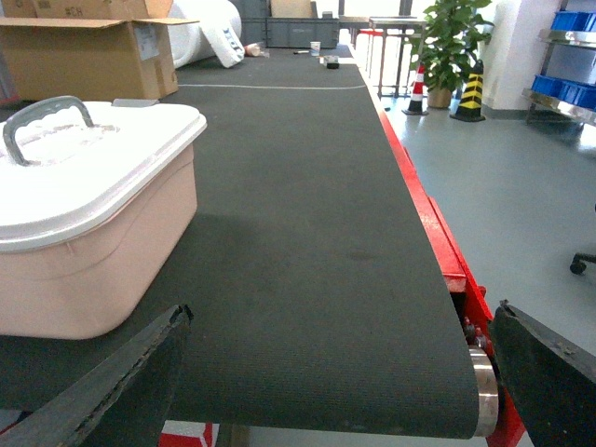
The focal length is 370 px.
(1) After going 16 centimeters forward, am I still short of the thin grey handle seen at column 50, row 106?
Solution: Yes
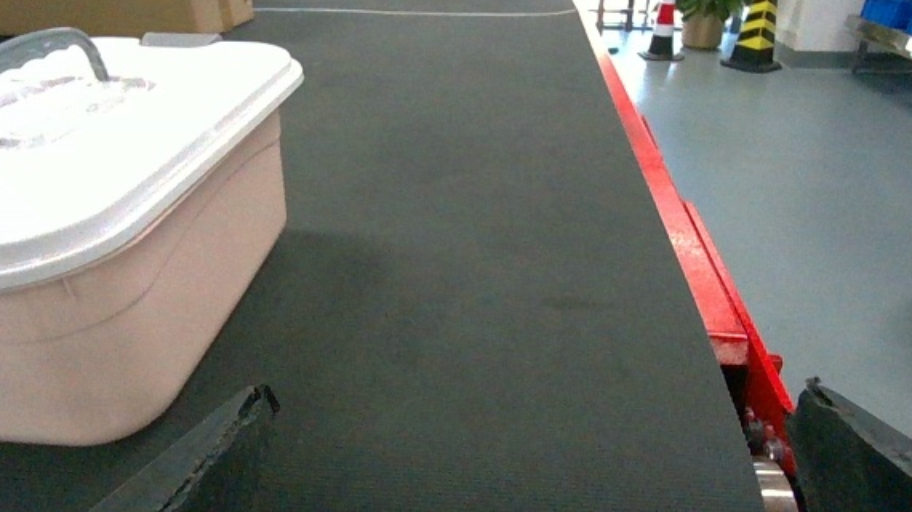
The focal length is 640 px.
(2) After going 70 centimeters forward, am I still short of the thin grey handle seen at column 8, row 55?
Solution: No
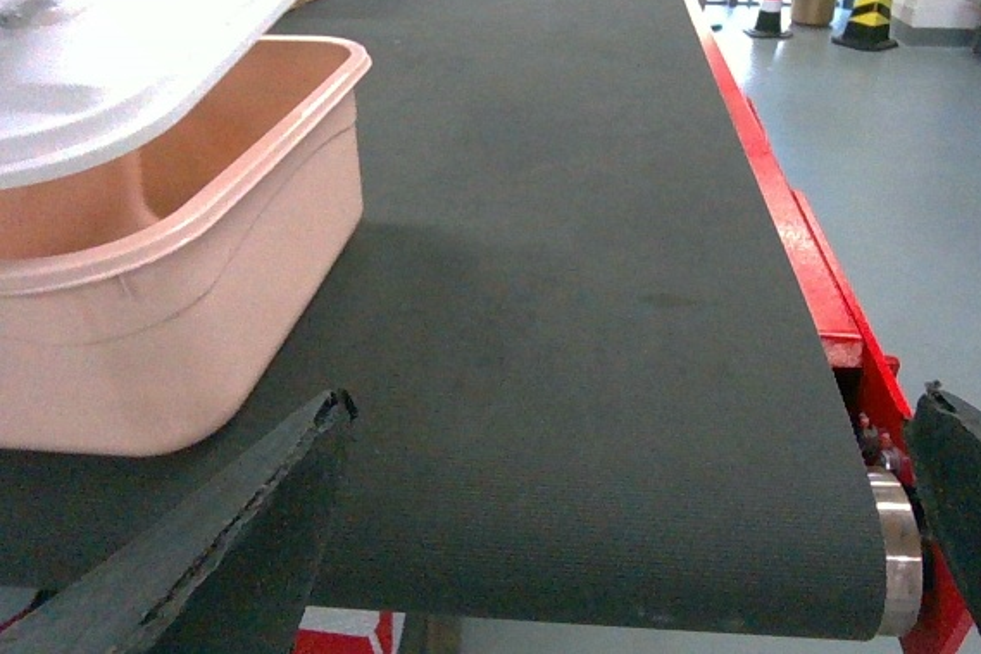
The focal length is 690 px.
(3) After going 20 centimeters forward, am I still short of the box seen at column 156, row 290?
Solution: No
